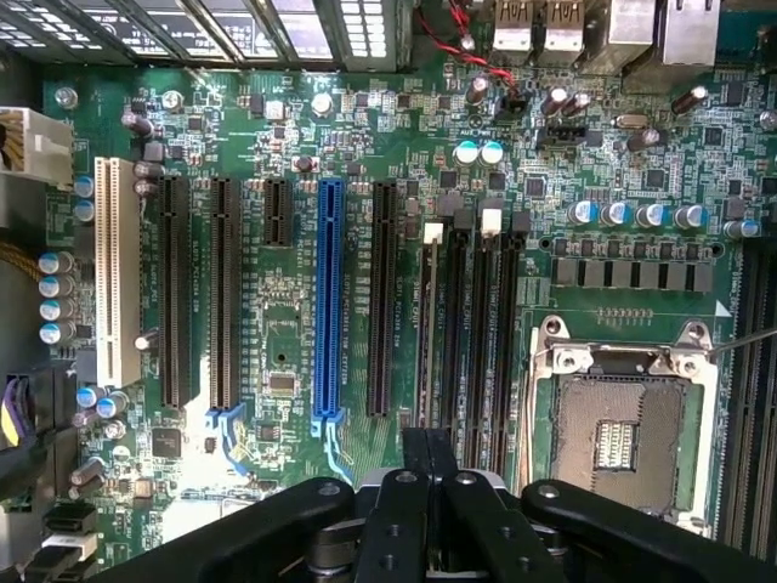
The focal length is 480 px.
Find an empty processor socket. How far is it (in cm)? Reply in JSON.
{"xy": [613, 439], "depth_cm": 19.0}
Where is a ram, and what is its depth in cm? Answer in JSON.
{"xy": [425, 329], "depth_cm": 18.9}
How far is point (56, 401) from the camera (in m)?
0.182
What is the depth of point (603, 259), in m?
0.186
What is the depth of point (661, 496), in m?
0.192
